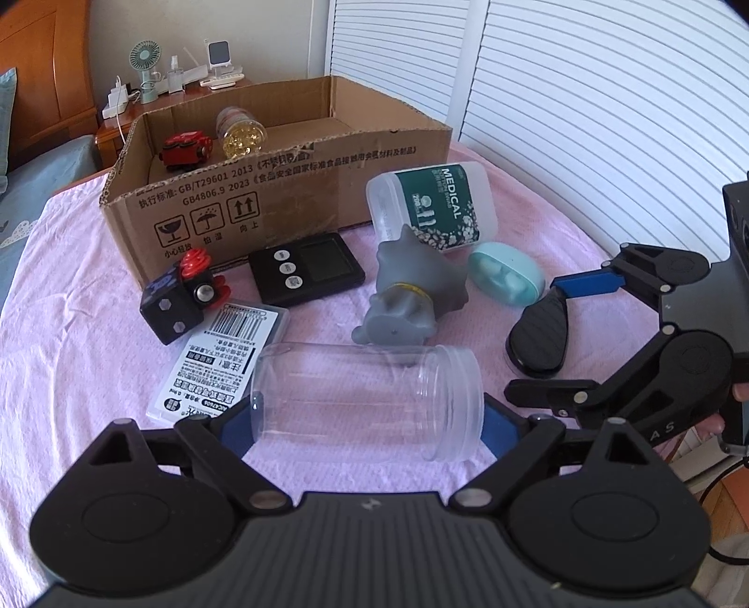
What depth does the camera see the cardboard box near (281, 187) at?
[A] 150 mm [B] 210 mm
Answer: [B]
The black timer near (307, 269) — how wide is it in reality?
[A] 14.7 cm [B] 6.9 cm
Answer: [B]
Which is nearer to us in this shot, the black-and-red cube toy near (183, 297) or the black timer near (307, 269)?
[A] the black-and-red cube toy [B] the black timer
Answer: [A]
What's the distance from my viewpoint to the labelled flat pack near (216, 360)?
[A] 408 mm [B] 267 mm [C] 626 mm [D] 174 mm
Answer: [D]
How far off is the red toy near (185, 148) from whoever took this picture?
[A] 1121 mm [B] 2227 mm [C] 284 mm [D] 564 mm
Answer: [C]
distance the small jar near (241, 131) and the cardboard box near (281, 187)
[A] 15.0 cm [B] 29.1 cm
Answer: [A]
